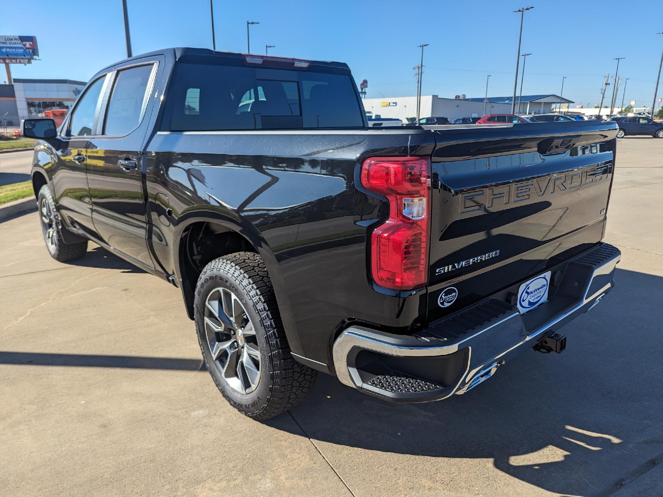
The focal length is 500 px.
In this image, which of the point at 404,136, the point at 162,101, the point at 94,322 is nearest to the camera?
the point at 404,136

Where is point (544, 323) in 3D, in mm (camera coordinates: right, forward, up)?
(1026, 2416, -363)

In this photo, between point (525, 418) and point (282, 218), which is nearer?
point (282, 218)

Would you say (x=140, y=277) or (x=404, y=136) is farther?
(x=140, y=277)

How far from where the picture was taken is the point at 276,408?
8.34ft

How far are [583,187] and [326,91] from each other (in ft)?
7.28

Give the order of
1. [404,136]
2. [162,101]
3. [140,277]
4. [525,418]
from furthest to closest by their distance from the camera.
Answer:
[140,277], [162,101], [525,418], [404,136]

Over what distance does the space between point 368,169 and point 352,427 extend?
146cm

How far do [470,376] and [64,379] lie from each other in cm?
254

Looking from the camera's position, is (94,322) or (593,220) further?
(94,322)

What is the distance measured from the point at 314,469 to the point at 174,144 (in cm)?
194

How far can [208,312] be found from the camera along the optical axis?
9.49 ft

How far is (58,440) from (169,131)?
6.13 feet

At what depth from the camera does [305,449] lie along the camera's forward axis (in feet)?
8.16

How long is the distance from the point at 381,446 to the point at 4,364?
257 cm

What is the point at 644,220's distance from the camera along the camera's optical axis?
7172mm

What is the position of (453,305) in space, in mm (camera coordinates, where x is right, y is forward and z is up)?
(512, 2094, -241)

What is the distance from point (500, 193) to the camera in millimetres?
2094

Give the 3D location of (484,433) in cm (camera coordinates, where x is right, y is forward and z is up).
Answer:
(79, 256, -95)

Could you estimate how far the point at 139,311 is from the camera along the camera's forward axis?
165 inches

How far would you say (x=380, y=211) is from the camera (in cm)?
187

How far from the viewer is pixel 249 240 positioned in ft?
7.93

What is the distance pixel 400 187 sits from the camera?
1.83 metres
